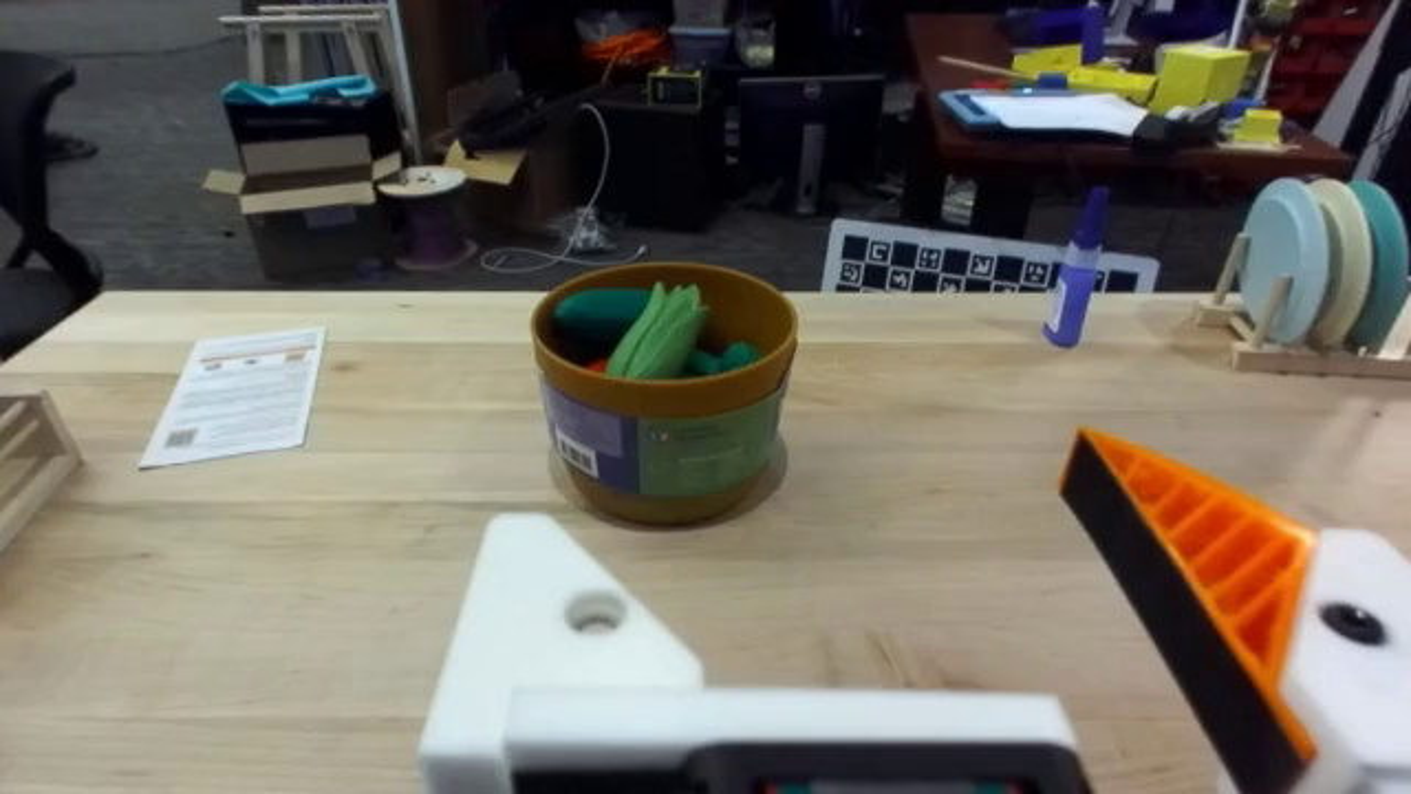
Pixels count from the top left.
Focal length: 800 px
- the bucket how wide
[A] 12.4 cm [B] 24.6 cm
- A
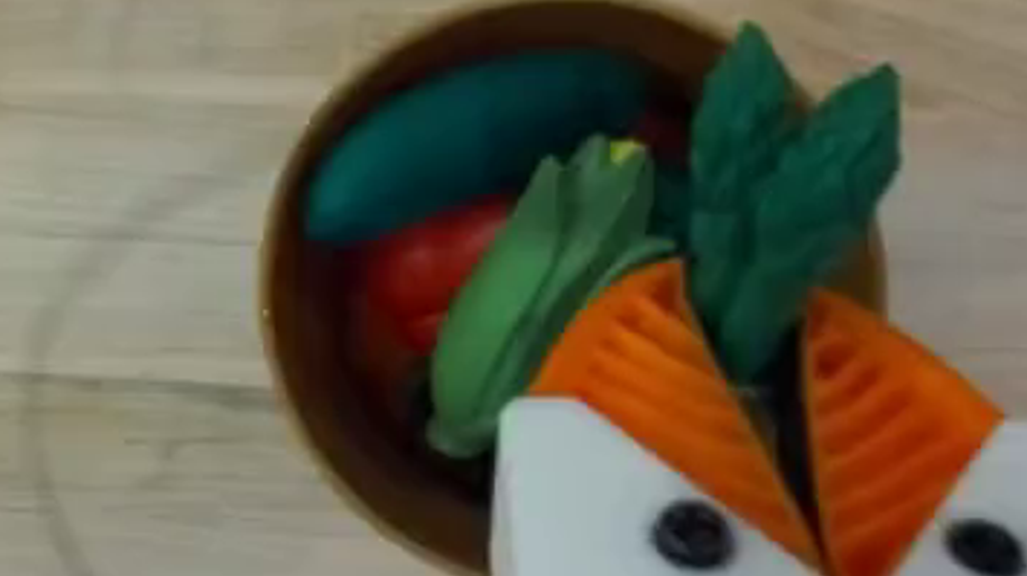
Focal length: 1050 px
- the vegetable seen at (449, 143) how wide
[A] 3.3 cm [B] 5.5 cm
- A
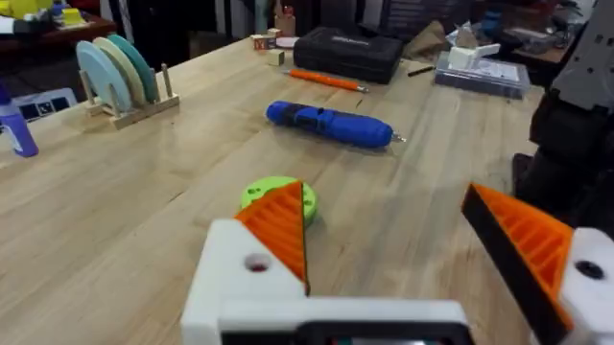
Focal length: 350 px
- the blue screwdriver how wide
[A] 33.4 cm [B] 4.2 cm [C] 16.7 cm [D] 8.4 cm
- B
